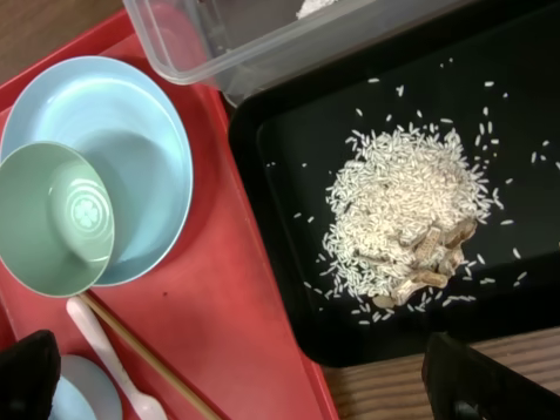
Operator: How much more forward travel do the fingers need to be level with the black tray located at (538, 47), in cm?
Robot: 18.1 cm
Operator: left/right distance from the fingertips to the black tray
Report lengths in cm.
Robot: 18.1 cm to the right
